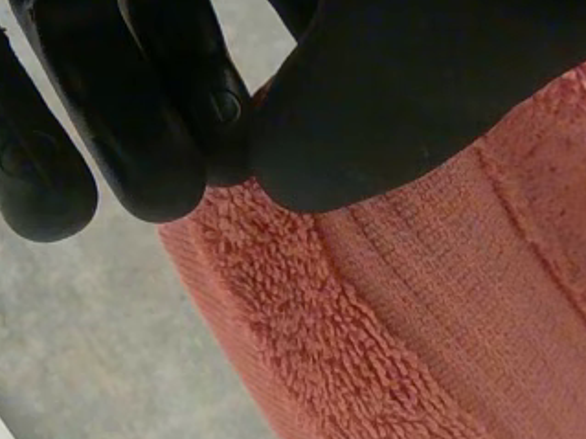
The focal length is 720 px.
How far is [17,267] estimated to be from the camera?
2.100 ft

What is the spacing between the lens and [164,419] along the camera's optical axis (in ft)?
2.132

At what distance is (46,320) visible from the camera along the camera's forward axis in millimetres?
642

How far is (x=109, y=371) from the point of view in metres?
0.646

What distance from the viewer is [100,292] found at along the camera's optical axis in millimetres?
645

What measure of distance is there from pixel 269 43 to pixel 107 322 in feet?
0.961

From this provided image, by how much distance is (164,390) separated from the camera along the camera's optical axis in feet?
2.132

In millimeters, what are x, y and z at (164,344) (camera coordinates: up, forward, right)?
(-114, 649, -118)

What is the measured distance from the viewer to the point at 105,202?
644 millimetres

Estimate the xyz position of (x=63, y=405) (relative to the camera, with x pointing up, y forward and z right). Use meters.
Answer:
(-0.170, 0.643, -0.210)

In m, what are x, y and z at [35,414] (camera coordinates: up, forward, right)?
(-0.179, 0.642, -0.236)

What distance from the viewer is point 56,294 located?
642 mm

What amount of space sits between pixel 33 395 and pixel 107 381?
69 millimetres

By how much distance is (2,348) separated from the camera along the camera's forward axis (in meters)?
0.639
